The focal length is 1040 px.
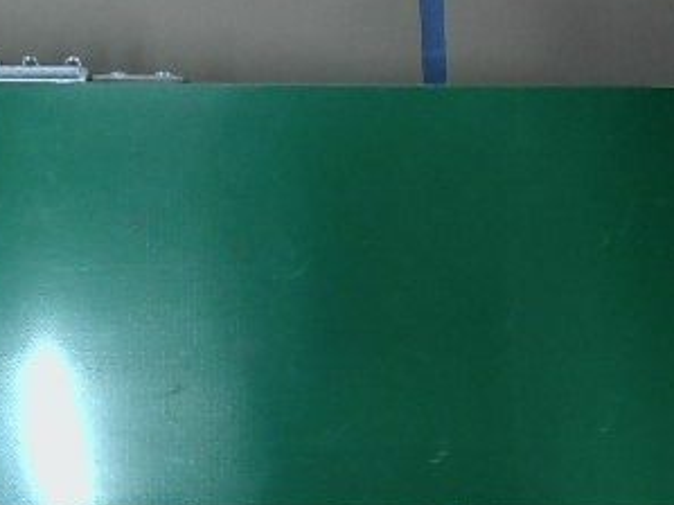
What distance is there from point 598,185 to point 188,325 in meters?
0.156

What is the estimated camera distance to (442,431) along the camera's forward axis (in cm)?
37.5

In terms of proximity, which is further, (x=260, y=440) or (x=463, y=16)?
(x=463, y=16)

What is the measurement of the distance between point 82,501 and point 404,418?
0.118 meters

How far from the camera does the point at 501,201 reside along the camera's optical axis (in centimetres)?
37.9

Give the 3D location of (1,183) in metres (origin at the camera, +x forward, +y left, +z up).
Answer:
(0.364, 0.118, 0.024)

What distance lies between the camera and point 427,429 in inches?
14.73

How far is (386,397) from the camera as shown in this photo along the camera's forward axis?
1.226ft

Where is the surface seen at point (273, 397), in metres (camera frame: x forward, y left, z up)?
(0.371, 0.023, -0.052)

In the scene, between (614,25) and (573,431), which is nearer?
(573,431)

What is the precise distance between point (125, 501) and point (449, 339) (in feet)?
0.425

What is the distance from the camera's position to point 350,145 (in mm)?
374

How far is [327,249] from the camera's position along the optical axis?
14.73 inches

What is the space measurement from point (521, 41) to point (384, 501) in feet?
0.657

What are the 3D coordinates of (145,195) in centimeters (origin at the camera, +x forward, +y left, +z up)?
(36.9, 6.8, 2.0)

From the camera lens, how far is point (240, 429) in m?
0.369

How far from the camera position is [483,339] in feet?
1.238

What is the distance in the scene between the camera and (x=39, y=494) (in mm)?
362

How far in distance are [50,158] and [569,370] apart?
0.656 feet

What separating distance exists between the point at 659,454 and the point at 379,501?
10.3cm

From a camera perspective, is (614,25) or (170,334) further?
(614,25)
